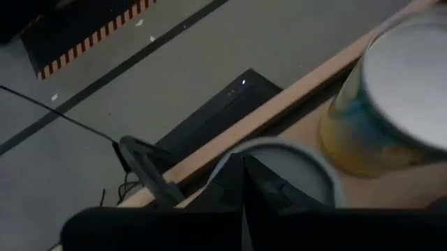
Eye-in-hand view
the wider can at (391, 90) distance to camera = 95 millimetres.
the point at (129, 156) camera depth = 208 millimetres.
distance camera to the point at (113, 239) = 36 millimetres.
